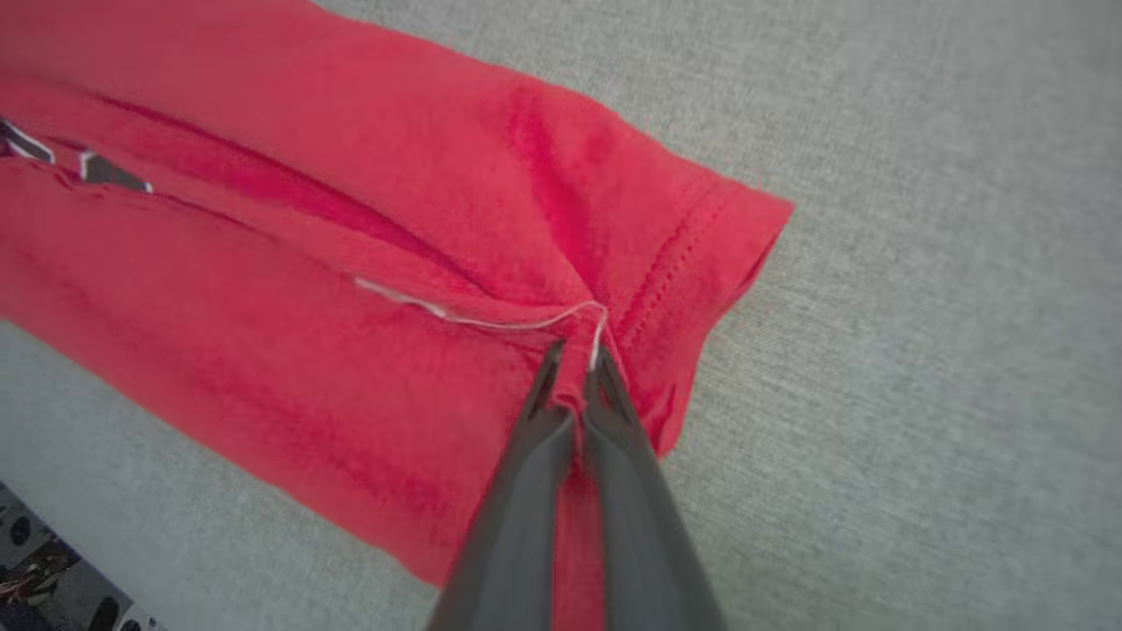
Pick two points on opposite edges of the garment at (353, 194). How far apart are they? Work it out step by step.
Physical span ≈ 13.9 cm
Edge pixels: (220, 452), (432, 43)
Span in pixels = √((432 - 220)² + (452 - 43)²) = 461 px
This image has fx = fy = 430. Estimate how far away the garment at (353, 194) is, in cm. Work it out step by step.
Distance = focal length · physical span / span in pixels = 430 · 13.9 / 461 = 13.0 cm
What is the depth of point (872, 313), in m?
0.11
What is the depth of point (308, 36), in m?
0.14
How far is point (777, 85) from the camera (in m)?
0.12
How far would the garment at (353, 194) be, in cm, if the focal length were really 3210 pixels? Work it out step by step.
Distance = focal length · physical span / span in pixels = 3210 · 13.9 / 461 = 96.8 cm
